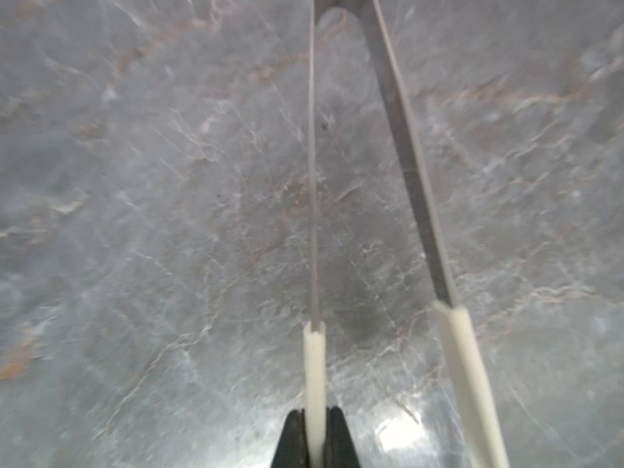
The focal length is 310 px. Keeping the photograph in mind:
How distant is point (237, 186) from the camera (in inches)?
4.61

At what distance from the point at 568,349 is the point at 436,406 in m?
0.053

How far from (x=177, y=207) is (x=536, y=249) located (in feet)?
0.441

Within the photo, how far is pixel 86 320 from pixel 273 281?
0.251 ft

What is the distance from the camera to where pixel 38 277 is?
4.80 inches

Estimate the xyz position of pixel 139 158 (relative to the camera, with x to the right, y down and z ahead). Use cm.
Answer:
(-6.5, -2.6, 11.9)

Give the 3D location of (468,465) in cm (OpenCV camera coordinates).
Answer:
(6.1, 8.5, 11.6)

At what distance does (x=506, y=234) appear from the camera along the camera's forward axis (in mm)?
113

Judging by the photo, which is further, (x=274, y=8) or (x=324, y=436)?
(x=274, y=8)

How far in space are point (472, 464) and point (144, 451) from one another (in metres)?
0.131

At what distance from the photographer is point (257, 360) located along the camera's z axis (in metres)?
0.119

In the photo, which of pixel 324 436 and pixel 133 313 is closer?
pixel 324 436

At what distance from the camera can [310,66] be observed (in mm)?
114

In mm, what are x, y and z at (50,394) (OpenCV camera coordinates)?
(-107, 61, 124)

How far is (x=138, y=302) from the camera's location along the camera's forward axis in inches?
4.74

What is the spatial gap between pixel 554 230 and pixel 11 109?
0.680 feet

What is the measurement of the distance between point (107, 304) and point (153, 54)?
0.090m

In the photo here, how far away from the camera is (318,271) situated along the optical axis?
11.7 centimetres

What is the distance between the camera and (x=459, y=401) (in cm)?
11.6

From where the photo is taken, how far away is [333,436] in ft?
0.251

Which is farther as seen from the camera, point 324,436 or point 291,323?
point 291,323
